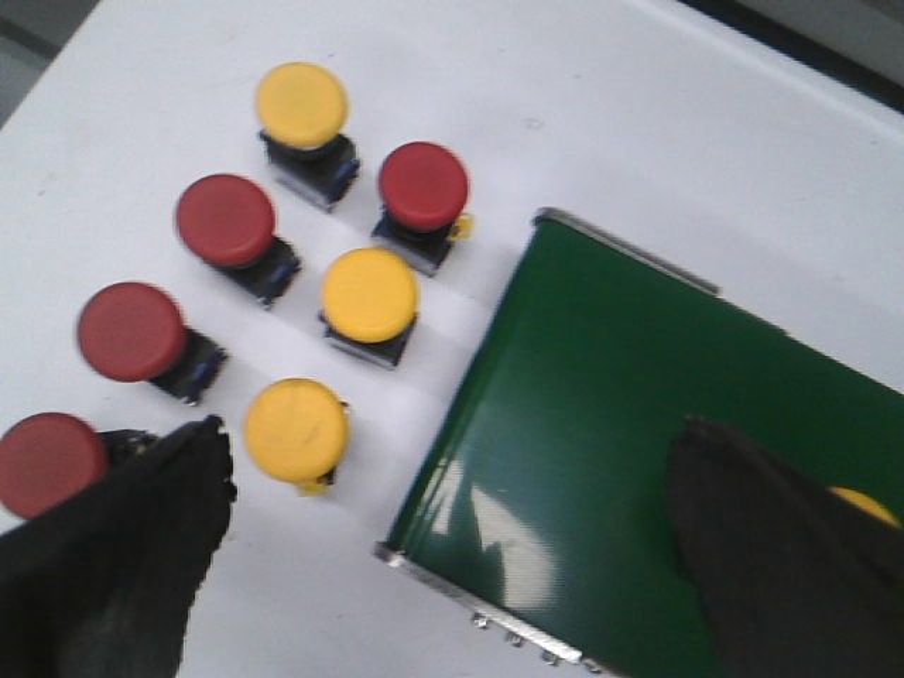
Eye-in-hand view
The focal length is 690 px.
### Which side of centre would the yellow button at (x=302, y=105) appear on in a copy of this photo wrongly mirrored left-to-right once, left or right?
right

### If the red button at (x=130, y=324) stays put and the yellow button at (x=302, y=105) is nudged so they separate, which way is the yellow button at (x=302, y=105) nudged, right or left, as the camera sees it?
right

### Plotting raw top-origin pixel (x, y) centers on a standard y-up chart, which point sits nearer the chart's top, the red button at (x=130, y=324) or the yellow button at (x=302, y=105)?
the red button

